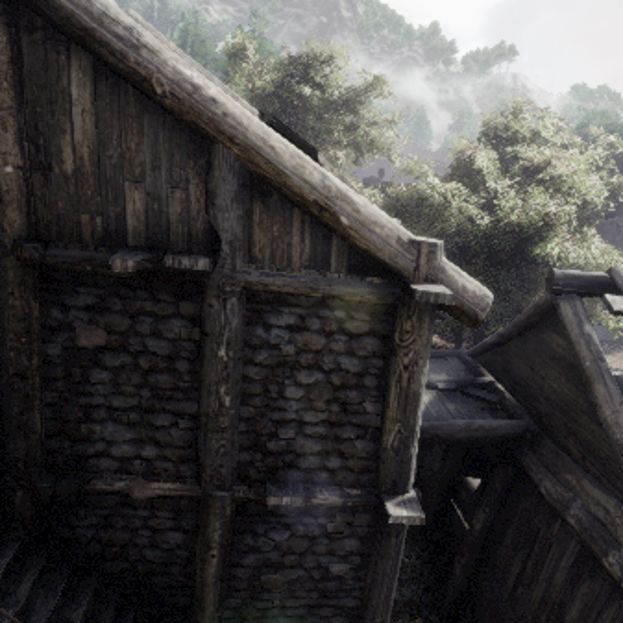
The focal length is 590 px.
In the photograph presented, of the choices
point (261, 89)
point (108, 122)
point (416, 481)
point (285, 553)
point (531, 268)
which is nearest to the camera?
point (108, 122)

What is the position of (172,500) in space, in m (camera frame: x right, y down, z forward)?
(-1.86, 2.56, 7.75)

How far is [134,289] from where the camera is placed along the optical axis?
23.7 ft

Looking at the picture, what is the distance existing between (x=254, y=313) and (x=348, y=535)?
345 centimetres

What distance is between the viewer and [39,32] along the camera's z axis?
21.6ft

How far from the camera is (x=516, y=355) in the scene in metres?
11.9

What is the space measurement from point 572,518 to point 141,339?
676 centimetres

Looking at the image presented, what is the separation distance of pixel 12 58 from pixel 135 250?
7.16 ft

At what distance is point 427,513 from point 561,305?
6219 millimetres

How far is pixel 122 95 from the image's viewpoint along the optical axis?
22.3ft

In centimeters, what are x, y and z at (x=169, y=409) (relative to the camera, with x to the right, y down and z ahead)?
(-181, 128, 753)

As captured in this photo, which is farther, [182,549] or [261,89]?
[261,89]

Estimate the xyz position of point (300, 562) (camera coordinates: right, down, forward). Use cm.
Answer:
(-16, 362, 808)

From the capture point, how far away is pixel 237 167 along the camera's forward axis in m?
6.95

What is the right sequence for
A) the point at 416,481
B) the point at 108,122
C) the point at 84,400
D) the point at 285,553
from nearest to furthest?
the point at 108,122, the point at 84,400, the point at 285,553, the point at 416,481

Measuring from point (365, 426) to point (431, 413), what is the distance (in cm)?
418

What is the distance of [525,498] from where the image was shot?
10.3 metres

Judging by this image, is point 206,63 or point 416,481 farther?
point 206,63

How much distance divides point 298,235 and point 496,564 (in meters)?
7.52

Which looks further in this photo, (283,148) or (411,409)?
(411,409)

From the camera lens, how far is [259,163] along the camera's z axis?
6.91 meters

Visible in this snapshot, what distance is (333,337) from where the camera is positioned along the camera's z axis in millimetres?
7519

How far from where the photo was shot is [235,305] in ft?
23.7
